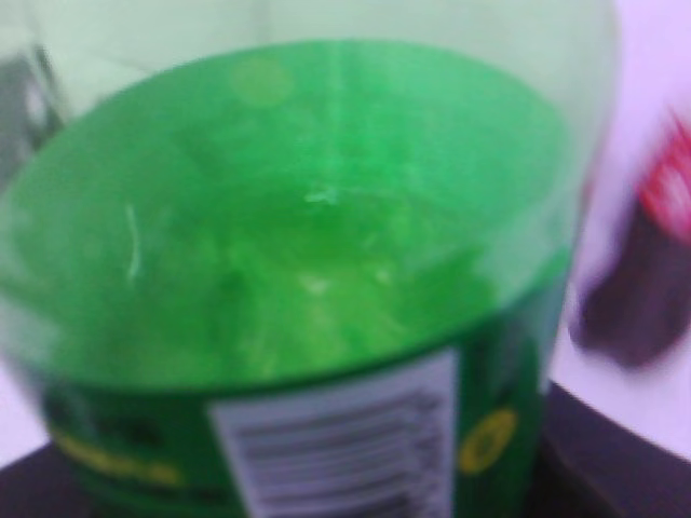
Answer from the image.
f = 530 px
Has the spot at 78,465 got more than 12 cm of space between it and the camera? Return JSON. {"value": false}
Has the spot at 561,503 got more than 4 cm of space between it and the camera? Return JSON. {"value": true}
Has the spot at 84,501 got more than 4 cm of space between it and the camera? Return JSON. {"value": true}
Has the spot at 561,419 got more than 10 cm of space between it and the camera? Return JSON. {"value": false}
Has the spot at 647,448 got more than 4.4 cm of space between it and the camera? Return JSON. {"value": true}
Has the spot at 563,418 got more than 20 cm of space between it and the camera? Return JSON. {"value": false}
